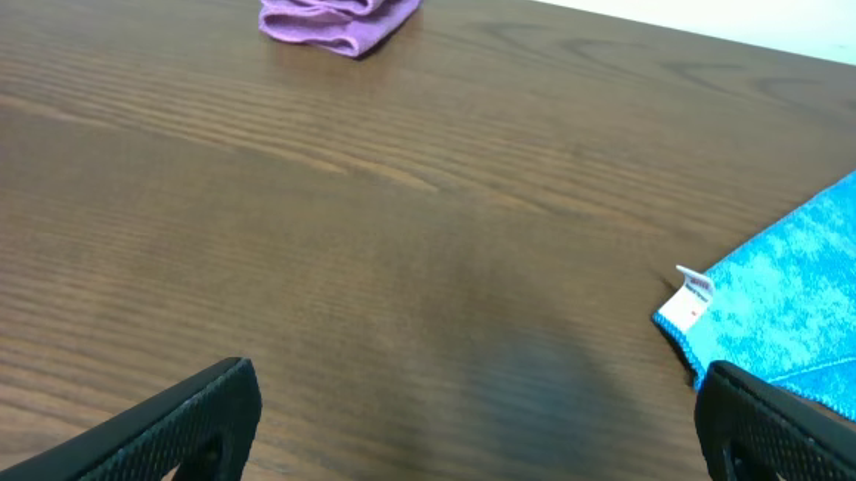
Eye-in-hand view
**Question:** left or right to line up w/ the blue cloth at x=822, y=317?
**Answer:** Right.

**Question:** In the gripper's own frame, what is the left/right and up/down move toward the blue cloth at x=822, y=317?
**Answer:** 21.2 cm to the right, then 11.0 cm down.

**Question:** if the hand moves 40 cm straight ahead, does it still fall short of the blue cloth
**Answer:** No.

